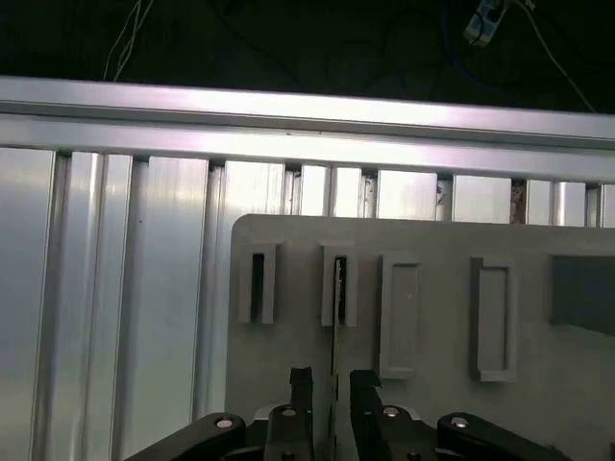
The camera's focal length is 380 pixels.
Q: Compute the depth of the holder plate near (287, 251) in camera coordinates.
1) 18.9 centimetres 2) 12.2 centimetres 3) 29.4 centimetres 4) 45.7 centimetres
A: 1
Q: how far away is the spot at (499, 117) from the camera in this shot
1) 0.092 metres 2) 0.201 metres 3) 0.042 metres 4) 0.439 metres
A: 2
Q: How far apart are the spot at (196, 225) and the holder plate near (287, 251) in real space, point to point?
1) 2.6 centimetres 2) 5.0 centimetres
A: 2
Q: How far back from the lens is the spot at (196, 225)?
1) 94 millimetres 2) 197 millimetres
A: 2
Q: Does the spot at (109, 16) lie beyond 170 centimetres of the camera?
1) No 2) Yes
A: 1
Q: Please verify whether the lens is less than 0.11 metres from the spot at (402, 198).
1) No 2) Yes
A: 1
